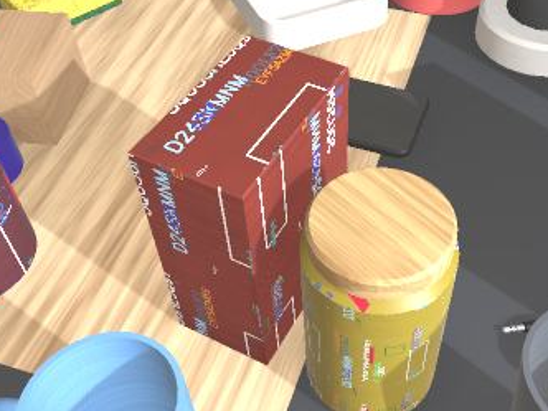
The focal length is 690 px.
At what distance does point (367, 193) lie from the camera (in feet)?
1.084

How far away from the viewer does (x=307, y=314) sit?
1.162 feet

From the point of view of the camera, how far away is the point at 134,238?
0.501 metres

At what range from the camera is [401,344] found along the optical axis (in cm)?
33.1

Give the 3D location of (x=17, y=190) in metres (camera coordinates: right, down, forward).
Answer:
(-0.190, -0.012, 0.539)

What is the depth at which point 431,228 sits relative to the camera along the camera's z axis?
314 millimetres

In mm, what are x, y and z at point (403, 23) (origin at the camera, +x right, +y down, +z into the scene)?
(125, -175, 654)

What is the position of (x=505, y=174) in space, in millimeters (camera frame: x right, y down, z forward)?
(179, -24, 519)

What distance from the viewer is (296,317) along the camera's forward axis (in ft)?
1.462

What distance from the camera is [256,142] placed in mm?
335

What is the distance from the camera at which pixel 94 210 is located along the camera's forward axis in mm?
521

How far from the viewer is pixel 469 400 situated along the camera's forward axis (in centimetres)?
40.4
